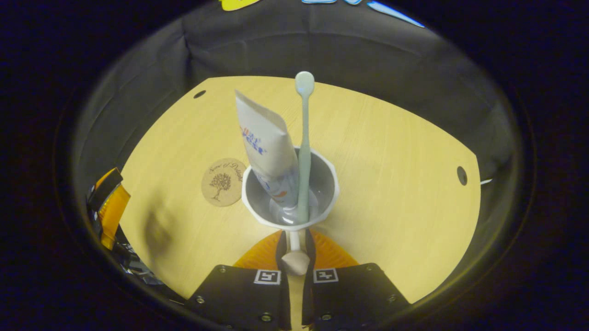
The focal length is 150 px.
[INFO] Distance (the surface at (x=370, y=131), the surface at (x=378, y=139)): 0.025 meters
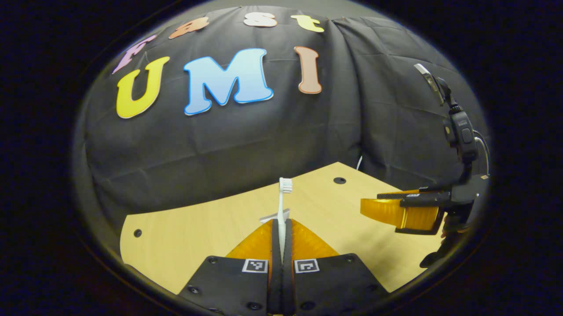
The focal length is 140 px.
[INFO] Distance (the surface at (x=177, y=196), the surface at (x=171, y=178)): 0.115 meters
